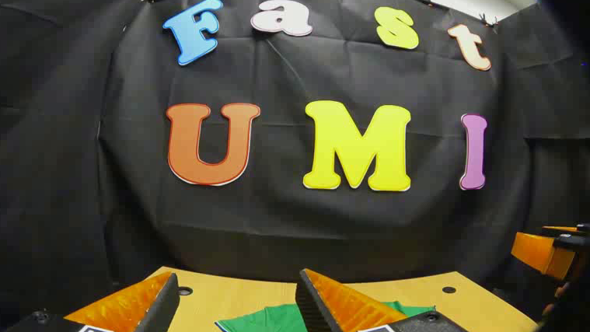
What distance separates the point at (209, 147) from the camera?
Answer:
About 778 millimetres.
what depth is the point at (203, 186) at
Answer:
About 756 millimetres.
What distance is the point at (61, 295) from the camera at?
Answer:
The camera is 406 millimetres from the point at (61, 295).
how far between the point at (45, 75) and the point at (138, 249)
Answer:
Best guess: 762 millimetres.
